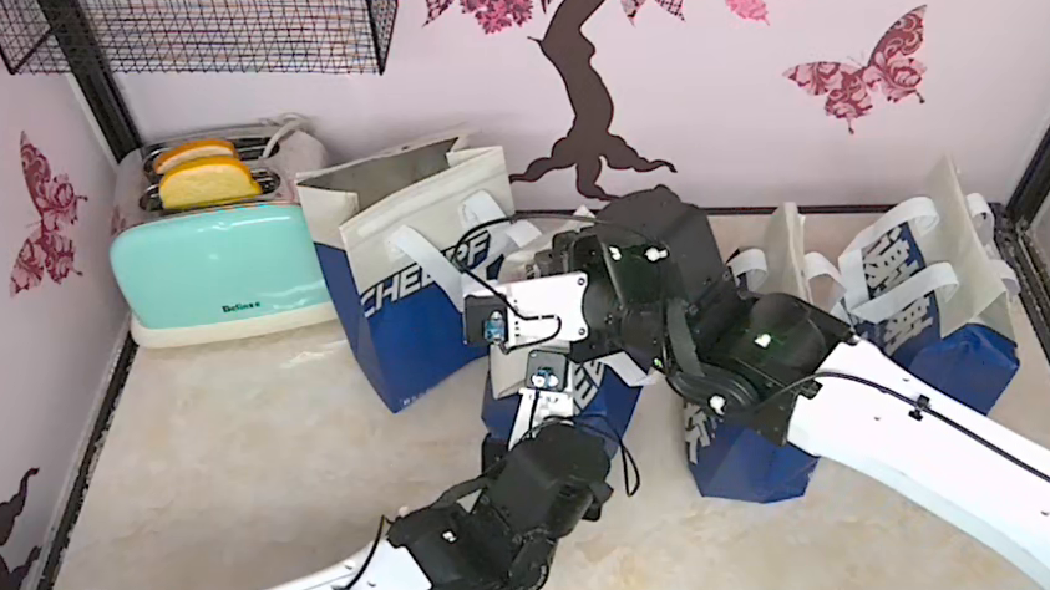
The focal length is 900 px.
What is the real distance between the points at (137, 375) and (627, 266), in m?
0.774
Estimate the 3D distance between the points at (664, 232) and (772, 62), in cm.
65.9
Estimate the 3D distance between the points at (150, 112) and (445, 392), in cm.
53.7
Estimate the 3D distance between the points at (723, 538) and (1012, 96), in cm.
68.8
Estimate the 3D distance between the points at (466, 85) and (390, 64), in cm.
24.0
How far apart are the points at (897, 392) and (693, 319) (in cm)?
12.4
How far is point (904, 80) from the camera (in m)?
1.132
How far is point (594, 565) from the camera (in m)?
0.919
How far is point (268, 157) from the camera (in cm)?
105.4
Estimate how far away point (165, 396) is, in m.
1.060
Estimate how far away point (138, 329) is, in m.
1.072
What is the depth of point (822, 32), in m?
1.072
